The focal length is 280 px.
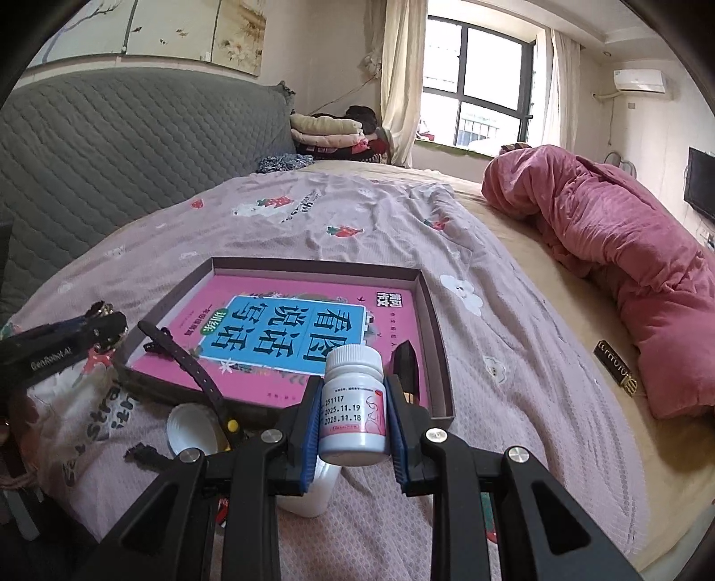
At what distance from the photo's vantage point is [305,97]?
208.9cm

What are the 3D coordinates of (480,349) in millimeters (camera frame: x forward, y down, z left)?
(273, 39, -135)

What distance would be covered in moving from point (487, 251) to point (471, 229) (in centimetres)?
11.4

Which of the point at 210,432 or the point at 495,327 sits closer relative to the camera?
the point at 210,432

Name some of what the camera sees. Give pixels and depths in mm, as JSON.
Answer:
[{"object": "box", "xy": [440, 358], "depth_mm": 226}, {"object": "pill bottle", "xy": [353, 405], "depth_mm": 95}]

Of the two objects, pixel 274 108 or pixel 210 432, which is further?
pixel 274 108

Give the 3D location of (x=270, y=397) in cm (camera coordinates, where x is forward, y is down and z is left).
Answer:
(21.1, 6.9, 7.0)

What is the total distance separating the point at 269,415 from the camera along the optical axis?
0.573ft

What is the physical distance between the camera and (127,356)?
205 mm

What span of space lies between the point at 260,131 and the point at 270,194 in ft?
2.762

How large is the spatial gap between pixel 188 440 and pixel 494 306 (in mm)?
391

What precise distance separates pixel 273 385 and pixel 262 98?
1.682m

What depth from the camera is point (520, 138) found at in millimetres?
2554

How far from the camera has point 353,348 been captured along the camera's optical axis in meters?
0.116

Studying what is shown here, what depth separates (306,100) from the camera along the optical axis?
2139mm

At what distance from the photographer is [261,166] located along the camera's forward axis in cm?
125.8

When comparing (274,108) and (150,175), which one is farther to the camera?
(274,108)

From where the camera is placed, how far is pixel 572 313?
1.237ft
